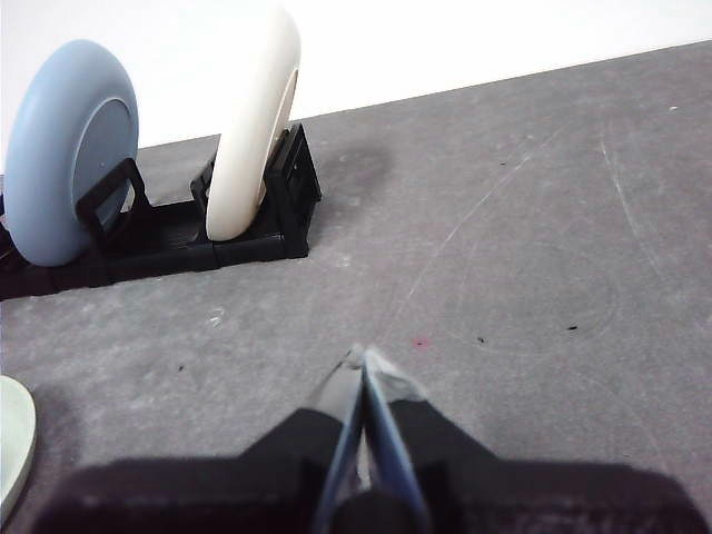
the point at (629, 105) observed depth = 0.55 meters.
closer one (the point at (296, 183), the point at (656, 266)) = The point at (656, 266).
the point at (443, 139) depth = 0.58 meters.
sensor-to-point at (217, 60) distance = 0.73 meters.
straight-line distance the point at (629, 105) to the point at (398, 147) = 0.26 meters.
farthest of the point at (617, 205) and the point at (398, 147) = The point at (398, 147).
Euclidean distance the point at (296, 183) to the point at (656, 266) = 0.29 meters.
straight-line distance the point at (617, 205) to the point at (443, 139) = 0.24 meters.
